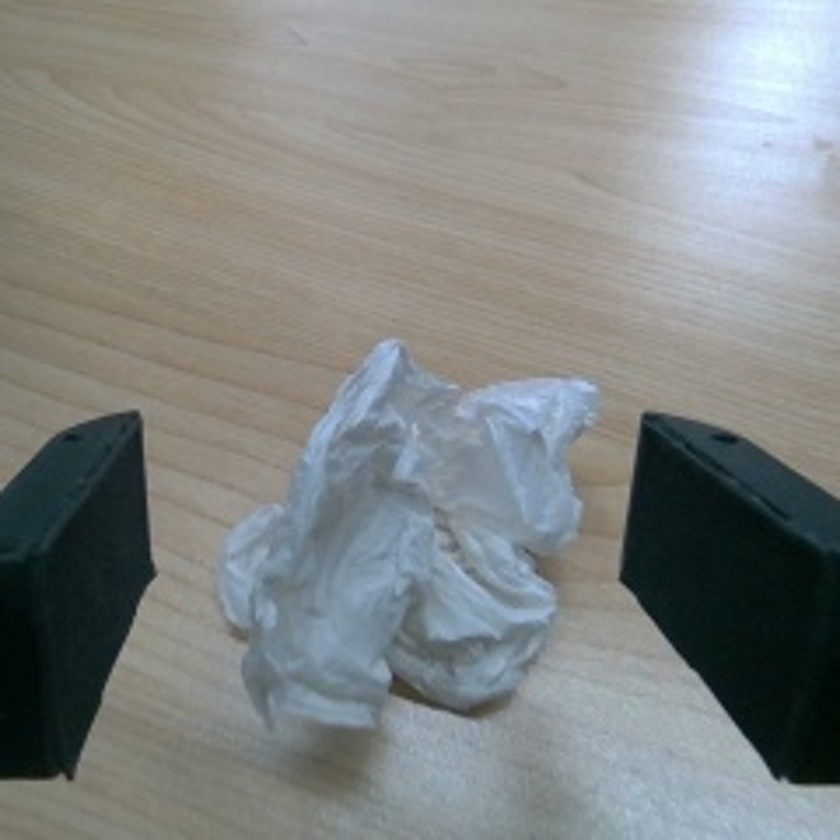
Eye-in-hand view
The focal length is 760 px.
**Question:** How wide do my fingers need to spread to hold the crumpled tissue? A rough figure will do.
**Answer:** 2 inches

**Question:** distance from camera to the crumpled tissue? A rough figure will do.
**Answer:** 5 inches

